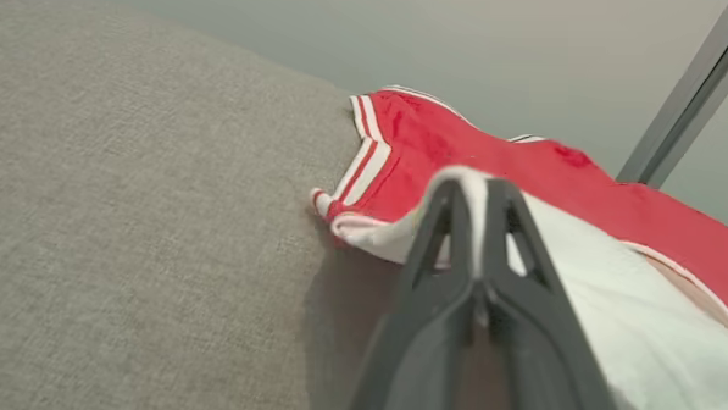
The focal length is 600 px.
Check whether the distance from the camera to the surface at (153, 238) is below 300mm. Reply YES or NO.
YES
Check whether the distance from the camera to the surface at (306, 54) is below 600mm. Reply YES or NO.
NO
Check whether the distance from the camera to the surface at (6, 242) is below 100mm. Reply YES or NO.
NO
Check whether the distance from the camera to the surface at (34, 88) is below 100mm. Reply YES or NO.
NO
